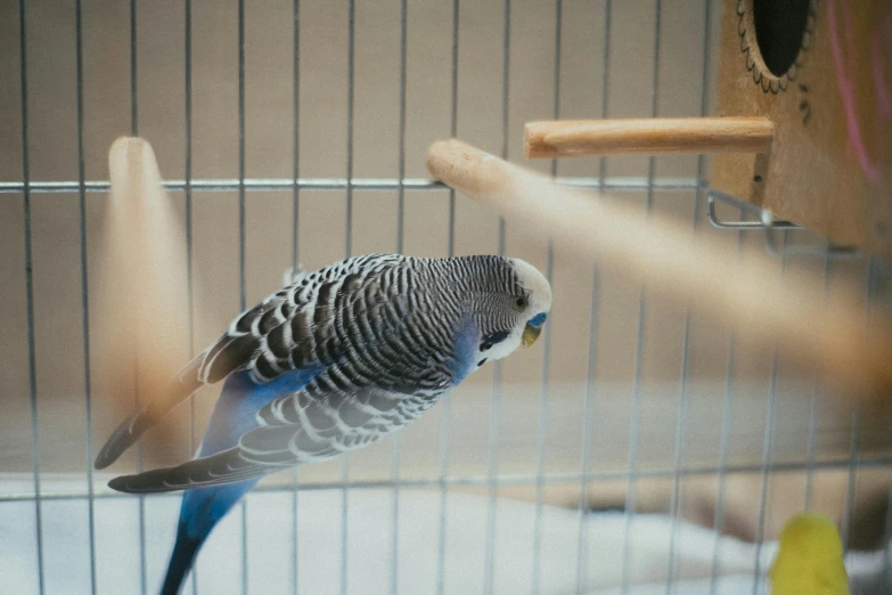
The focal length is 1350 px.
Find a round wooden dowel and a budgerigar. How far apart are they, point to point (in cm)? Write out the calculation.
Round wooden dowel: pixel (647, 136), depth: about 43.4 cm
Budgerigar: pixel (332, 374), depth: about 42.7 cm
Offset across the image: about 12.7 cm
Depth offset = 43.4 - 42.7 = 0.7 cm
Distance = sqrt(offset across the image^2 + depth offset^2) = sqrt(12.7^2 + 0.7^2) = 12.7 cm
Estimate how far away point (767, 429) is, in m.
0.485
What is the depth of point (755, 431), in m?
0.479
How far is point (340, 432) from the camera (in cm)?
43.2
